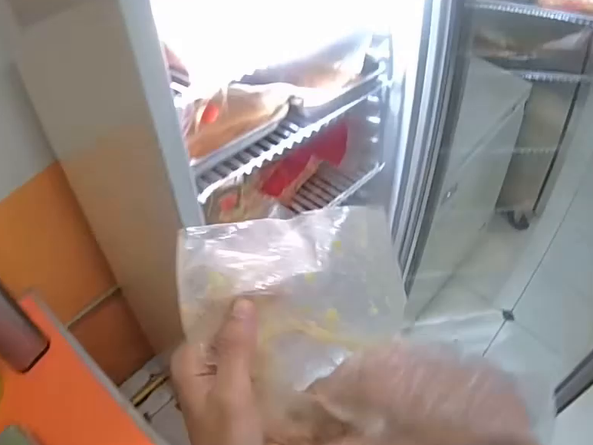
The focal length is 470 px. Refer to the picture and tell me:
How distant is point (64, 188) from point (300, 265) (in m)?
0.798

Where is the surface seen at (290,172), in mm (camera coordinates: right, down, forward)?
(-10, -93, 875)

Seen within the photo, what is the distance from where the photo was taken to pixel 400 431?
0.795 ft

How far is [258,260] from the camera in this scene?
29.8 cm

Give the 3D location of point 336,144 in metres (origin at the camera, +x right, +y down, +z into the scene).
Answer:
(0.079, -0.151, 0.906)

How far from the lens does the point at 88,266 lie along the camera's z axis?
1029mm

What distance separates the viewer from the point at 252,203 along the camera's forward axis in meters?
0.803

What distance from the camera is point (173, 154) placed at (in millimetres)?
479

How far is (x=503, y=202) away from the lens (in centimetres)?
195.4

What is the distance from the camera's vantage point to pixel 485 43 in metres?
0.802

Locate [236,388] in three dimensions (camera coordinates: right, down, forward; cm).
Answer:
(-3.3, 9.2, 24.9)

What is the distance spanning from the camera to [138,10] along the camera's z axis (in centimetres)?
36.5

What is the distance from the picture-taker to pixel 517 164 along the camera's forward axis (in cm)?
178.1

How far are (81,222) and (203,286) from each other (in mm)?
807
